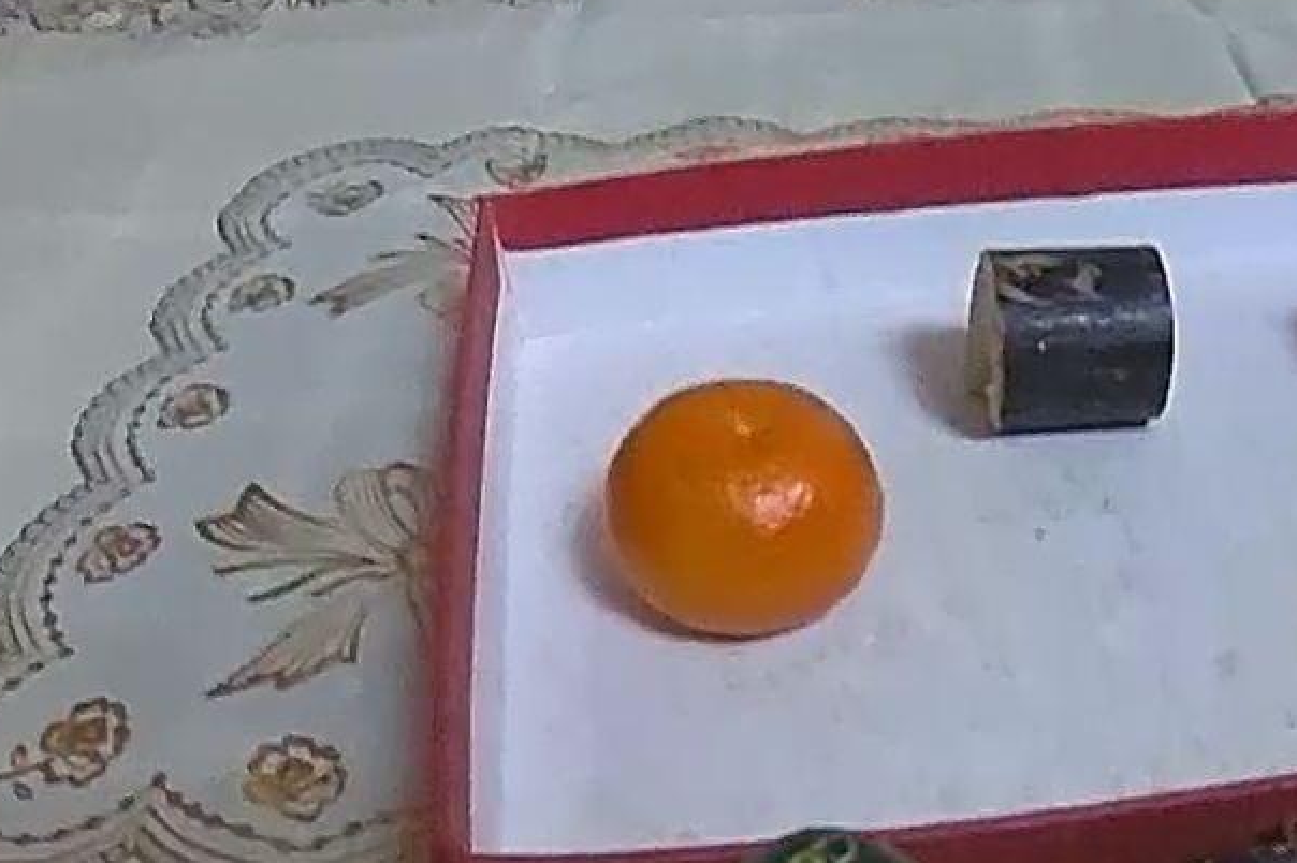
1. For someone standing opposite the camera and facing it, is the orange at pixel (741, 507) to their left or right of the black cylinder at pixel (1074, 335)?
right
2. Nudge the black cylinder at pixel (1074, 335) a little leftward in the picture: are the orange at pixel (741, 507) and the black cylinder at pixel (1074, 335) then closer together or further apart?
closer together
3. Which half of the frame is the better place to drop a tool that must not touch the part of the red tray at pixel (1113, 851), left or right?
left
4. If a marble started at the red tray at pixel (1113, 851) and rolled straight toward the left edge of the photo, would it cross the photo's centre line?
yes
